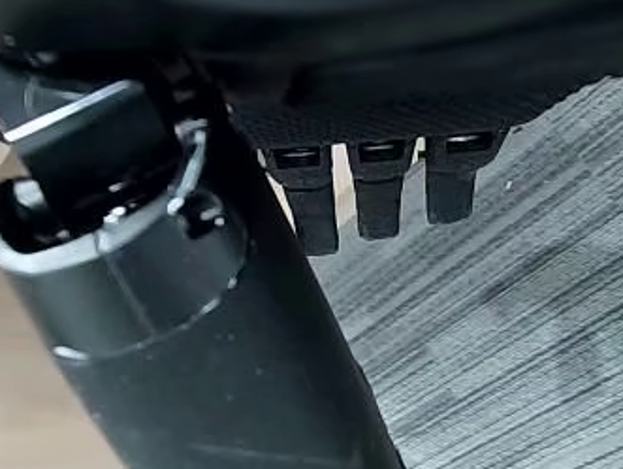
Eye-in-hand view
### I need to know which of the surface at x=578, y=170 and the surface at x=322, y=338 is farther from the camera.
surface at x=578, y=170

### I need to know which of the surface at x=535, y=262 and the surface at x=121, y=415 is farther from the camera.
surface at x=535, y=262

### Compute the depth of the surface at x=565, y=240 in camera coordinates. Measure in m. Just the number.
0.612

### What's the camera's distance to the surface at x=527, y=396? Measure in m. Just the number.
0.606

